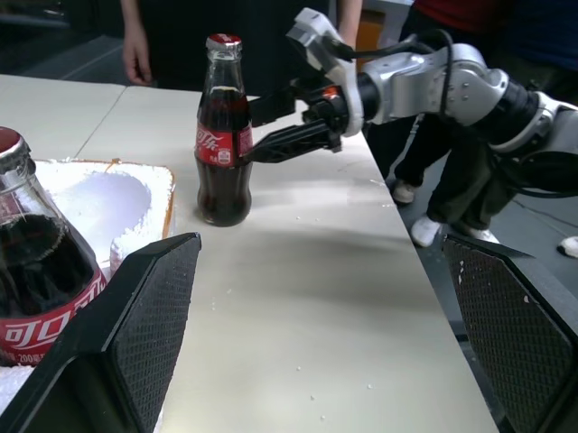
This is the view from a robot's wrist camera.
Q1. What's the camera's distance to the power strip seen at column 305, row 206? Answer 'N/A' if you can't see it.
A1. N/A

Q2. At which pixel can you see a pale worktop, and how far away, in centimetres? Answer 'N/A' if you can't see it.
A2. column 299, row 306, 30.7 centimetres

